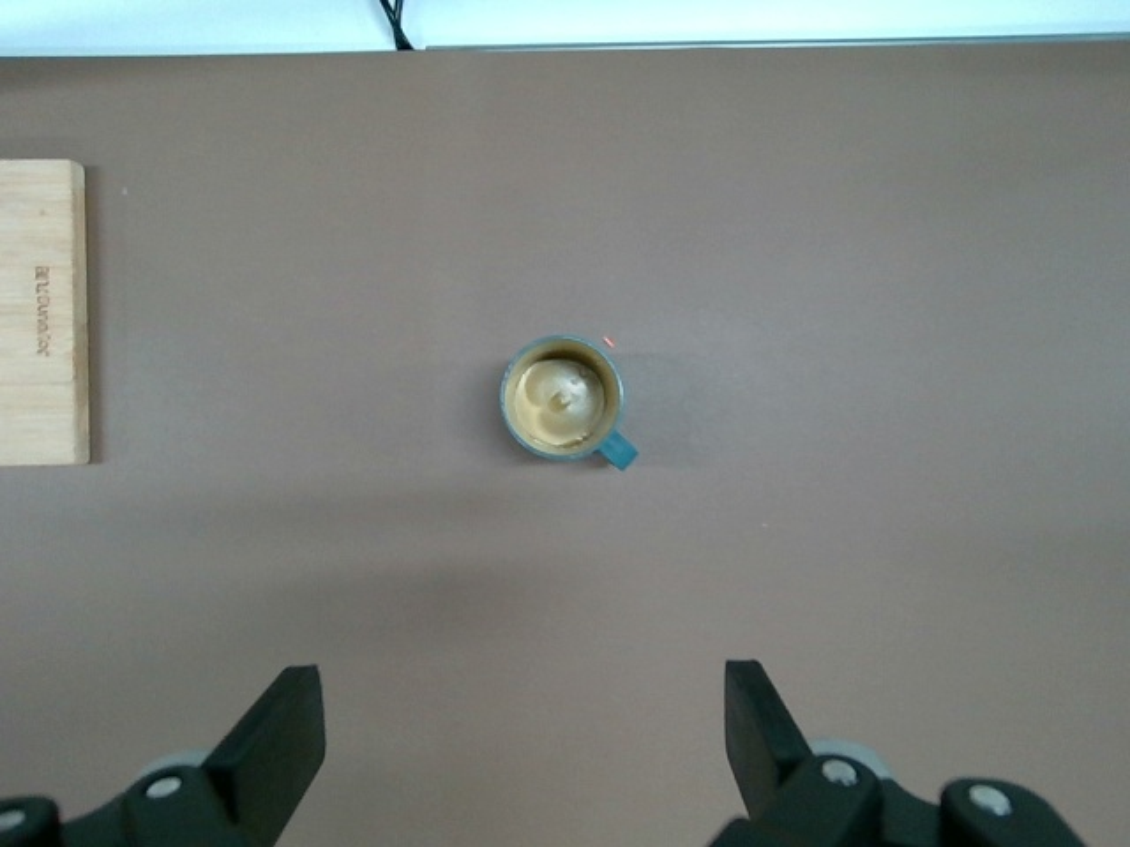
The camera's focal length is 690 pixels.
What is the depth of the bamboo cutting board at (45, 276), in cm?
54.4
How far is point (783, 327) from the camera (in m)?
0.552
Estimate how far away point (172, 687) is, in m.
0.545
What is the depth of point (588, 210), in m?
0.551
